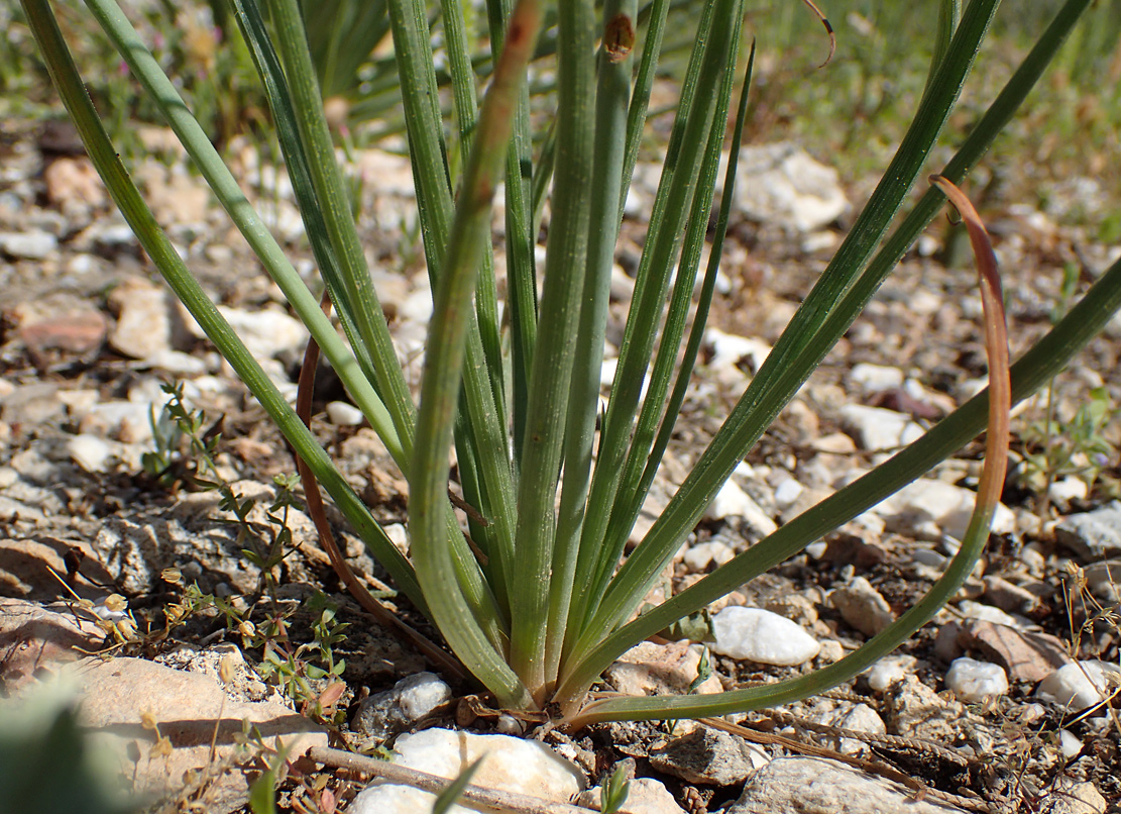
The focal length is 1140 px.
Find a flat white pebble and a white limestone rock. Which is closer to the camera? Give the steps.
Flat white pebble: pixel (761, 636), depth ≈ 16.3 cm
White limestone rock: pixel (937, 511), depth ≈ 20.2 cm
Comparison: 16.3 < 20.2
Closer: flat white pebble
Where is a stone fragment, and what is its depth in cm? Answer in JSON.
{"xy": [181, 725], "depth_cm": 12.9}
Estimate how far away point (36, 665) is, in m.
0.134
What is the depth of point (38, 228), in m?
0.254
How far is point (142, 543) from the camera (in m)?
0.162
